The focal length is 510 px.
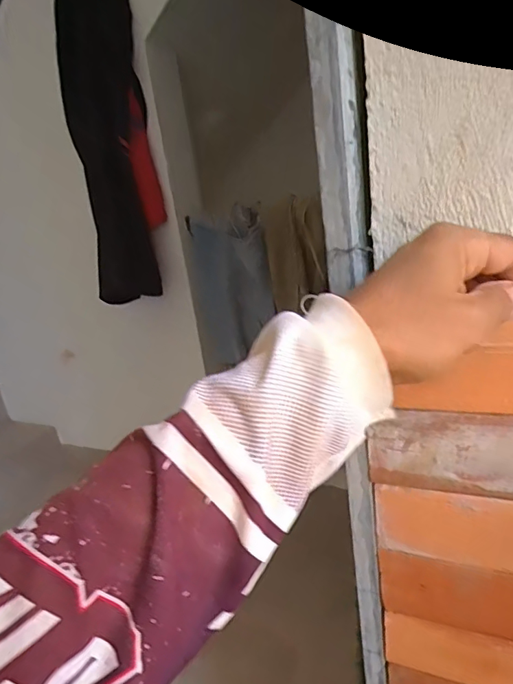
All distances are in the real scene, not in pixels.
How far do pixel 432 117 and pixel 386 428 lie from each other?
7.80 inches

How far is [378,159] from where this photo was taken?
33.0 centimetres

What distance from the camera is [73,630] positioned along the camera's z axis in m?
0.202

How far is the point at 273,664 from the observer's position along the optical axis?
1108 mm

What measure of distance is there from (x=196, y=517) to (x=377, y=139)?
250 millimetres

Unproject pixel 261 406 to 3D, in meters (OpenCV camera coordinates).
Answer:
(0.003, 0.030, 0.226)

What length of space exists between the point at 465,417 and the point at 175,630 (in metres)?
0.220

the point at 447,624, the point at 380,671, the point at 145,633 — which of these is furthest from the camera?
the point at 380,671

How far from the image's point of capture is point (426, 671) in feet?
1.329

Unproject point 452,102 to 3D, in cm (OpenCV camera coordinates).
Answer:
(11.3, -13.5, 30.3)

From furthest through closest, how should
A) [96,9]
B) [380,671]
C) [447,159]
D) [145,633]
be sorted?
[96,9] → [380,671] → [447,159] → [145,633]

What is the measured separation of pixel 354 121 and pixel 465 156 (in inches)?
2.77

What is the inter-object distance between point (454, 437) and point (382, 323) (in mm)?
141

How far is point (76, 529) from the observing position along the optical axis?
0.215m

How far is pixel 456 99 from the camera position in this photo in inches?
11.86

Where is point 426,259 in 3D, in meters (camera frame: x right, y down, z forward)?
(0.083, -0.039, 0.251)

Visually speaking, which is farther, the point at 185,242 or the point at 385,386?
the point at 185,242

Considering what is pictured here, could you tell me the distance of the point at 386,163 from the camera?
328 millimetres

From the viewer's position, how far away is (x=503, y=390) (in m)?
0.309

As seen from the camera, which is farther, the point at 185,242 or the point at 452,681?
the point at 185,242

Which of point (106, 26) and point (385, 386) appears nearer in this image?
point (385, 386)

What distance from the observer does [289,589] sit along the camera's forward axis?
4.195 ft

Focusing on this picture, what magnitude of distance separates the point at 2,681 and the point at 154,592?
6.4 cm
